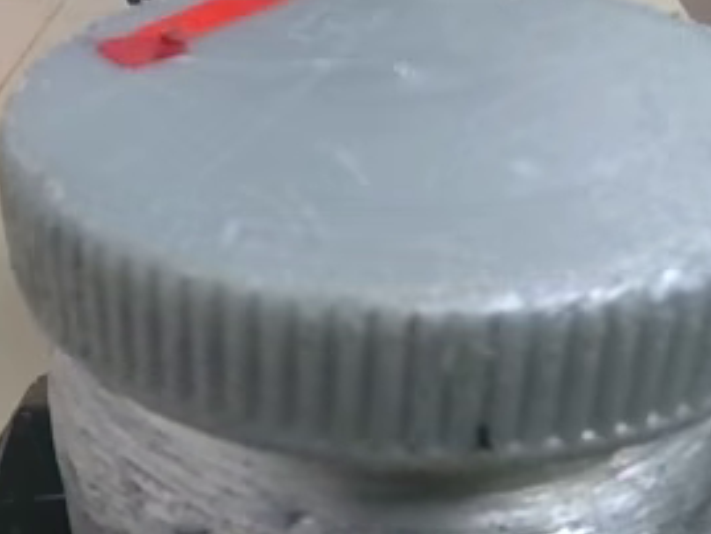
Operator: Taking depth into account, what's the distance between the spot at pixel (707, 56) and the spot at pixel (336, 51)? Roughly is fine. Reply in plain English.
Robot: roughly 23 mm
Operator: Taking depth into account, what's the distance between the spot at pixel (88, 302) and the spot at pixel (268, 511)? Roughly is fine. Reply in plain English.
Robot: roughly 14 mm
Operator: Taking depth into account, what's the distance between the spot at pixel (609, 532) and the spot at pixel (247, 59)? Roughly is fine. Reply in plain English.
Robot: roughly 35 mm
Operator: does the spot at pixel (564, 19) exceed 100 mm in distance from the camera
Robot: No
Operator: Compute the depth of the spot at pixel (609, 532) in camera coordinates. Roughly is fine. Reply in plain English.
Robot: Approximately 56 mm.
